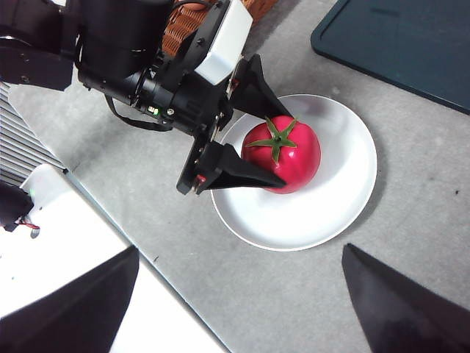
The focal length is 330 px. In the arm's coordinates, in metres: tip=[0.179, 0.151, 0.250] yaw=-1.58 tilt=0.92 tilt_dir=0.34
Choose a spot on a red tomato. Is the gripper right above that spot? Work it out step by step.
Red tomato: pixel (297, 158)
Going straight down, the gripper lands at: (337, 312)
Error right in the picture ≈ -0.009 m
Error up in the picture ≈ 0.125 m
Picture right, in the arm's axes = (cos(yaw), sin(yaw)) = (cos(-1.58), sin(-1.58)) = (-0.009, -1.000)
Picture up, in the arm's axes = (-sin(yaw), cos(yaw)) = (1.000, -0.009)
Move = error right · picture right + error up · picture up = -0.009 · (-0.009, -1.000) + 0.125 · (1.000, -0.009) = (0.125, 0.008) m
Target = tip + move = (0.179, 0.151) + (0.125, 0.008) = (0.304, 0.159) m
Length of the move = √(0.125² + 0.008²) = 0.125 m
Lined up (within 0.02 m)? 0.125 ≥ 0.02, so no
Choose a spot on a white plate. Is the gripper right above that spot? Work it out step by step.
White plate: pixel (330, 209)
Going straight down, the gripper lands at: (337, 312)
Error right in the picture ≈ 0.005 m (measured in the arm's xy plane; from this camera angle, the point appears left of the landing spot)
Error up in the picture ≈ 0.097 m
Picture right, in the arm's axes = (cos(yaw), sin(yaw)) = (cos(-1.58), sin(-1.58)) = (-0.009, -1.000)
Picture up, in the arm's axes = (-sin(yaw), cos(yaw)) = (1.000, -0.009)
Move = error right · picture right + error up · picture up = 0.005 · (-0.009, -1.000) + 0.097 · (1.000, -0.009) = (0.097, -0.006) m
Target = tip + move = (0.179, 0.151) + (0.097, -0.006) = (0.276, 0.145) m
Length of the move = √(0.097² + (-0.006)²) = 0.097 m
Lined up (within 0.02 m)? 0.097 ≥ 0.02, so no
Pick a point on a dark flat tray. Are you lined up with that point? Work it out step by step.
Dark flat tray: pixel (411, 44)
Going straight down, the gripper lands at: (337, 312)
Error right in the picture ≈ 0.117 m
Error up in the picture ≈ 0.276 m
Picture right, in the arm's axes = (cos(yaw), sin(yaw)) = (cos(-1.58), sin(-1.58)) = (-0.009, -1.000)
Picture up, in the arm's axes = (-sin(yaw), cos(yaw)) = (1.000, -0.009)
Move = error right · picture right + error up · picture up = 0.117 · (-0.009, -1.000) + 0.276 · (1.000, -0.009) = (0.275, -0.119) m
Target = tip + move = (0.179, 0.151) + (0.275, -0.119) = (0.454, 0.032) m
Length of the move = √(0.275² + (-0.119)²) = 0.300 m
Lined up (within 0.02 m)? 0.300 ≥ 0.02, so no
